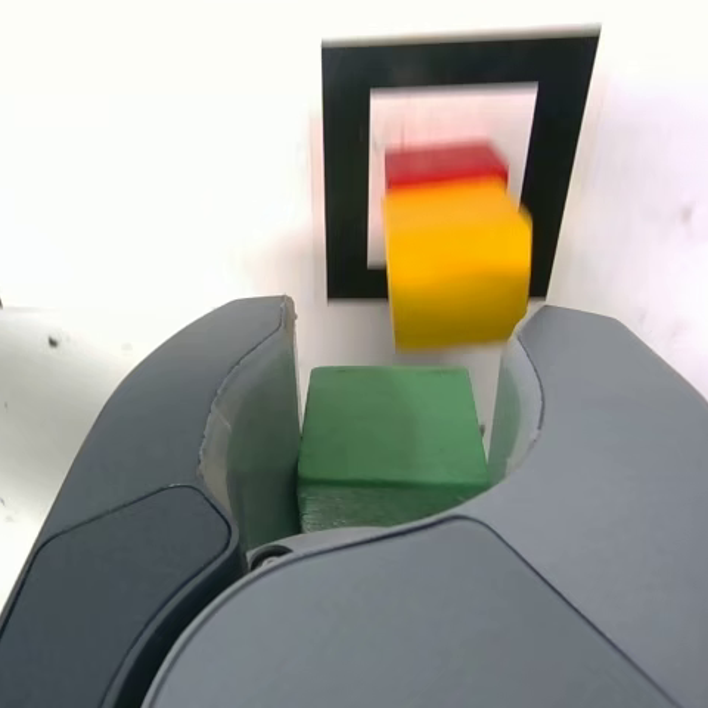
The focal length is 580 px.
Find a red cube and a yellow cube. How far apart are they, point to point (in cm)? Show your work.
Red cube: at (443, 162), depth ≈ 20.1 cm
Yellow cube: at (457, 273), depth ≈ 16.3 cm
Difference across the image ≈ 4.5 cm
Depth difference = 20.1 - 16.3 = 3.8 cm
Total distance = √(difference across the image² + depth difference²) = √(4.5² + 3.8²) = 5.9 cm
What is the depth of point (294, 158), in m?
0.232
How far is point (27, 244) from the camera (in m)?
0.264
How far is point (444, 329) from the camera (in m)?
0.172
